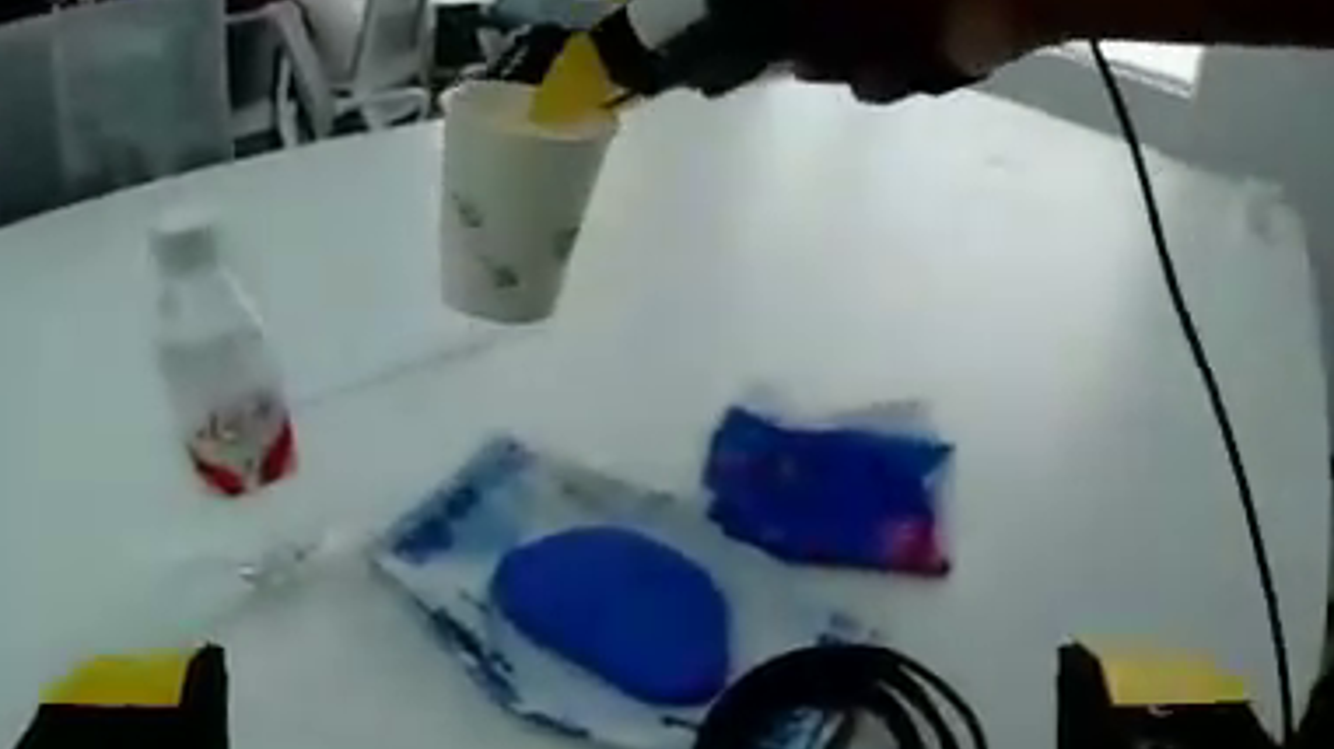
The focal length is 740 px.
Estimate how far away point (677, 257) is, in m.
0.64
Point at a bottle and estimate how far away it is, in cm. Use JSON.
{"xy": [215, 358], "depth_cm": 24.0}
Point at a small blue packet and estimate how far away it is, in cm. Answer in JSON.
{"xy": [838, 491], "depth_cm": 36.3}
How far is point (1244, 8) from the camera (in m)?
0.19
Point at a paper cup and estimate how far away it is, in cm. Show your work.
Pixel: (519, 183)
Edges: (442, 181), (578, 227)
Span in the image = √((578 − 442)² + (227 − 181)²) = 144 px
True span ≈ 5.7 cm
Distance = focal length × true span / span in the image = 740 × 5.7 / 144 = 29.3 cm
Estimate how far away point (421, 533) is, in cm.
32.0
